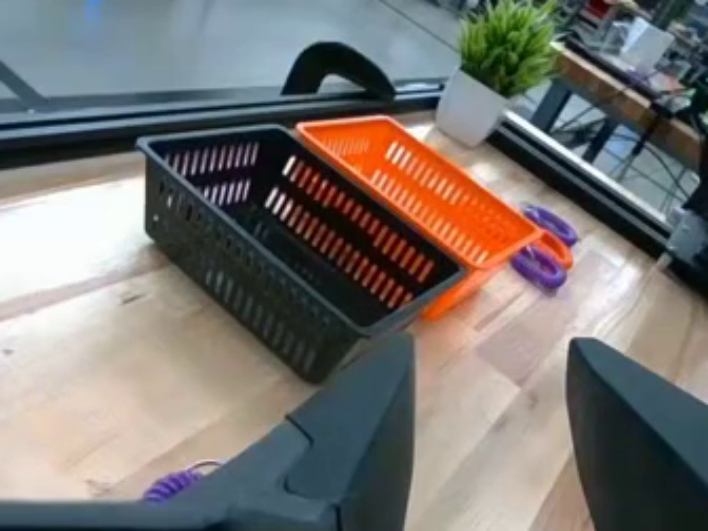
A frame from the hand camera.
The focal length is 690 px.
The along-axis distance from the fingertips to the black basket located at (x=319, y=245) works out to 306 mm.
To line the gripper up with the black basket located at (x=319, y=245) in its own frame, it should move 89 mm left and 85 mm down.
